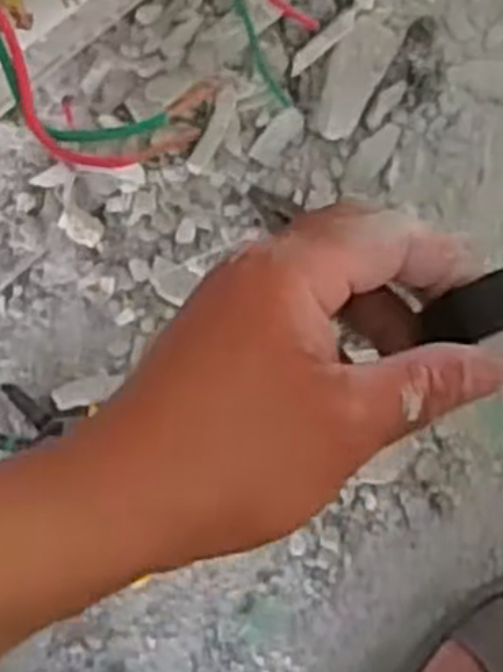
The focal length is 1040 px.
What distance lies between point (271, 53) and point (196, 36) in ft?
0.181

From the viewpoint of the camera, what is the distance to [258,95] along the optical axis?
676mm

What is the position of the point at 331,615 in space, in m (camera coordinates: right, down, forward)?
(0.053, 0.185, 0.742)

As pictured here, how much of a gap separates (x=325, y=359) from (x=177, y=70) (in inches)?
15.69

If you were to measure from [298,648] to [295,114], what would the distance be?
0.357 m

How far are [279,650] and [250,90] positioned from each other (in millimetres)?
374

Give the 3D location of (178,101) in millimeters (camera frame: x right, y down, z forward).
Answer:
(-46, -150, 652)

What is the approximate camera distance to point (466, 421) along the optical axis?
74.6cm

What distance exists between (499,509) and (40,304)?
0.348 meters

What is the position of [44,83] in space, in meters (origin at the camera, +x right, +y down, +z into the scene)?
(-0.129, -0.157, 0.633)

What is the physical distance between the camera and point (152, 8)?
642 mm

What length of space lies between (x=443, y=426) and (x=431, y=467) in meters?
0.029

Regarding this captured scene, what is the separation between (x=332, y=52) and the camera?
0.679 meters

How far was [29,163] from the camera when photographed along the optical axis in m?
0.652

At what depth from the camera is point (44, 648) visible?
2.339 feet

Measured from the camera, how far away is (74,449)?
28.8cm

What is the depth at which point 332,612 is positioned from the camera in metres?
0.741

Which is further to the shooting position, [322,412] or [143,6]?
[143,6]

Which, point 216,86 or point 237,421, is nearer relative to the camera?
point 237,421

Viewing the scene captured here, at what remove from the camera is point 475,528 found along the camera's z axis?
75.3 cm
